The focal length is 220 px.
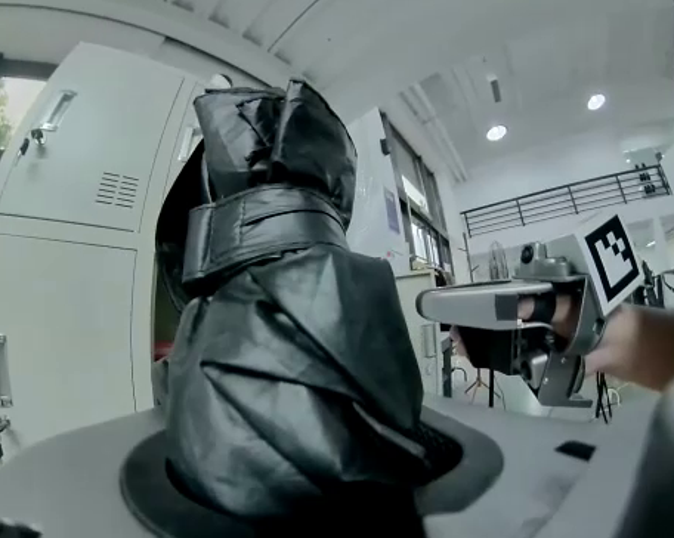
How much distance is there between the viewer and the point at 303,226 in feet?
0.295

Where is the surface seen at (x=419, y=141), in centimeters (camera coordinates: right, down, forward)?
(187.5, -288.1, 458.0)

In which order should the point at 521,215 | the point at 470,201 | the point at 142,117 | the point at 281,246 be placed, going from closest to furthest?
the point at 281,246, the point at 142,117, the point at 521,215, the point at 470,201

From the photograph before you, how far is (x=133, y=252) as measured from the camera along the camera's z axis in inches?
11.22

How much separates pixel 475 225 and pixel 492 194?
0.987 metres

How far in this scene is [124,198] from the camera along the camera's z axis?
0.281 meters

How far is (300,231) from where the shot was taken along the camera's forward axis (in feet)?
0.289

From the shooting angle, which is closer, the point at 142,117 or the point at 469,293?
the point at 469,293

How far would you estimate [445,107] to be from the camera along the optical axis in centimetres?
391.4

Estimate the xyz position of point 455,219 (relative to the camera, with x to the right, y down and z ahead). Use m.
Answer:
(3.132, -1.315, 5.522)

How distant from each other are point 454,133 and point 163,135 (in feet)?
19.751

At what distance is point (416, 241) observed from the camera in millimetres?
3385

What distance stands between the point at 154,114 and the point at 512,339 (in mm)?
689

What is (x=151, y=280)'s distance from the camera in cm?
30.2

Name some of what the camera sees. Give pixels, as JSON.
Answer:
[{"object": "umbrella", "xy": [280, 333]}]

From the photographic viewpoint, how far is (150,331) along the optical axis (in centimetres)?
28.3

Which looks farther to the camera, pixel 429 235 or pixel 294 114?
pixel 429 235

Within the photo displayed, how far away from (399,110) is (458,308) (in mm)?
4965
